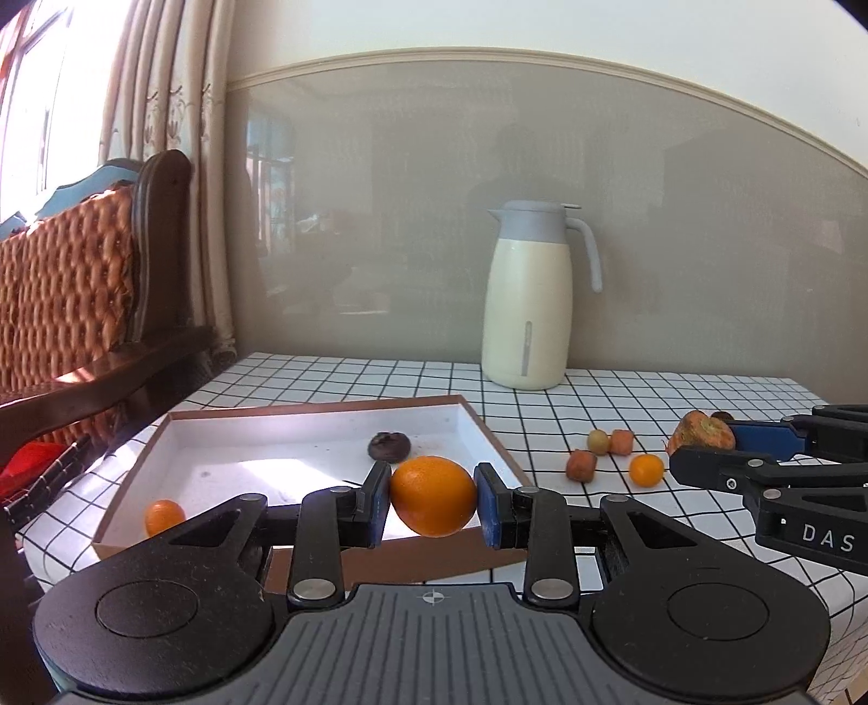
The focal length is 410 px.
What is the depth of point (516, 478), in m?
0.305
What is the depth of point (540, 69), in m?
0.536
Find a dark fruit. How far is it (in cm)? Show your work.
Position in the image: (389, 446)
Endpoints: (367, 448), (411, 448)
Size in pixels = 411 - 367 = 44 px
Physical size ≈ 4.3 cm
Distance from the camera = focal length · physical size / size in pixels = 410 · 4.3 / 44 = 40.1 cm
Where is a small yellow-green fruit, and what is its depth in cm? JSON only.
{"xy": [597, 440], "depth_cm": 40.9}
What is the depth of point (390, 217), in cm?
65.3
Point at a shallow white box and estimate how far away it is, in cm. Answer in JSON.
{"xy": [304, 420], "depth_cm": 41.3}
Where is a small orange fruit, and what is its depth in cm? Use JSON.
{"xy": [164, 516], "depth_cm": 24.3}
